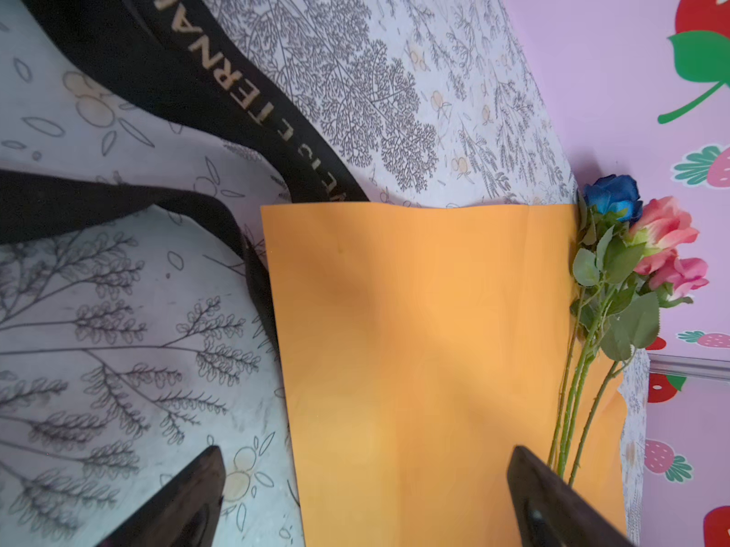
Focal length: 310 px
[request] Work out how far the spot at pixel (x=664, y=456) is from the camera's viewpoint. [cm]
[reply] 64.4 cm
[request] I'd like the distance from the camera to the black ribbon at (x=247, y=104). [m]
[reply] 0.129 m
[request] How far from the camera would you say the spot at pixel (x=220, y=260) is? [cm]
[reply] 12.5 cm
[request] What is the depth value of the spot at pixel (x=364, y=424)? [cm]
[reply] 16.1 cm
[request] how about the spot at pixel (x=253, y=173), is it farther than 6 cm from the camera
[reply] yes
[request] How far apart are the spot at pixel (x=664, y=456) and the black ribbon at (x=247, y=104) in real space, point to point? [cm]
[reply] 98.0 cm
